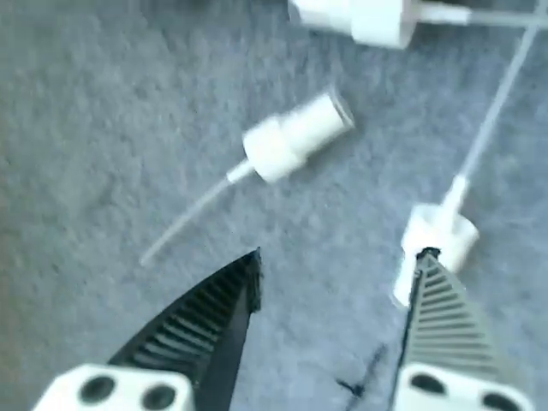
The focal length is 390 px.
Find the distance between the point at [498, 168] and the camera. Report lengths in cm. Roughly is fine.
~14 cm
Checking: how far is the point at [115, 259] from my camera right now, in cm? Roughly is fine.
~23 cm
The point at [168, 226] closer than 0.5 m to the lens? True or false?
true
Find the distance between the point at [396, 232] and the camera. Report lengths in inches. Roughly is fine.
~7 in
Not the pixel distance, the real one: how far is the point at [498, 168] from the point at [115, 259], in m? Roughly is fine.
~0.20 m
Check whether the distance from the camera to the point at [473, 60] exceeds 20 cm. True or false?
false
